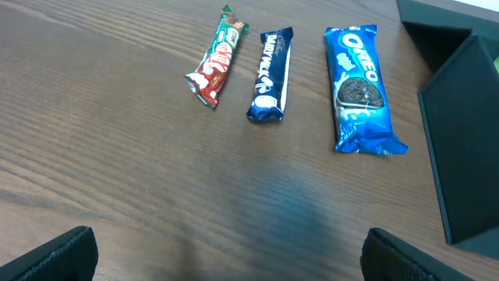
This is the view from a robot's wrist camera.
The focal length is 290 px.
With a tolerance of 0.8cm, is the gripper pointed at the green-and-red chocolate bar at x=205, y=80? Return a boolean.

False

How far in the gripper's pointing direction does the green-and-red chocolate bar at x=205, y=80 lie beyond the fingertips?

Estimated 19.1cm.

